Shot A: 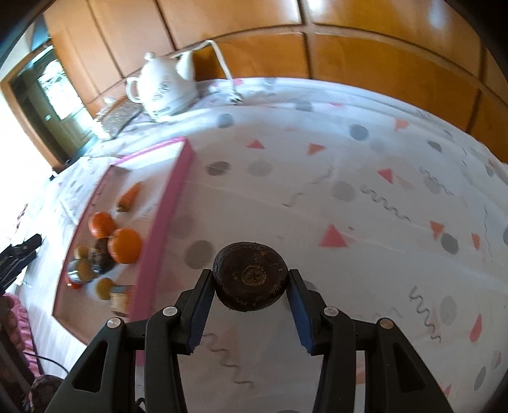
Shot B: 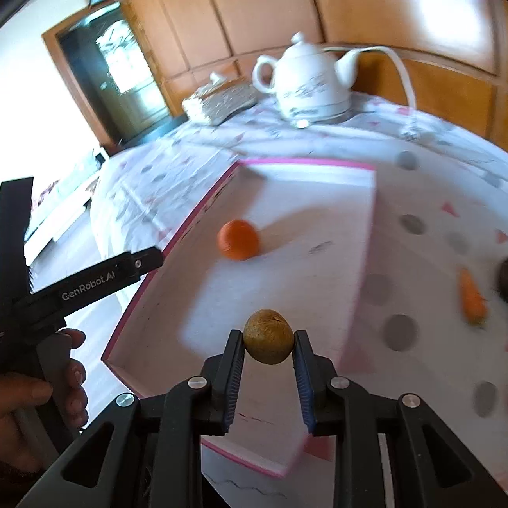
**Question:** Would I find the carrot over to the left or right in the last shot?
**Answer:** right

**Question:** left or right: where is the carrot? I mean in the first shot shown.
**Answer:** left

